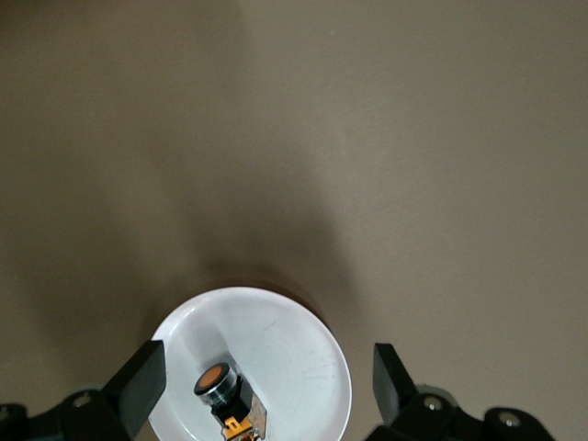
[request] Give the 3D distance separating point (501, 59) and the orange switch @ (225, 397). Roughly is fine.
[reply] 36 cm.
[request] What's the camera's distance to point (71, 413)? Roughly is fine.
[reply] 10 cm.
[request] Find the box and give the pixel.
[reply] I can't find the box in this picture.
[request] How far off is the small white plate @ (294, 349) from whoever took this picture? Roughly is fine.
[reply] 32 cm.
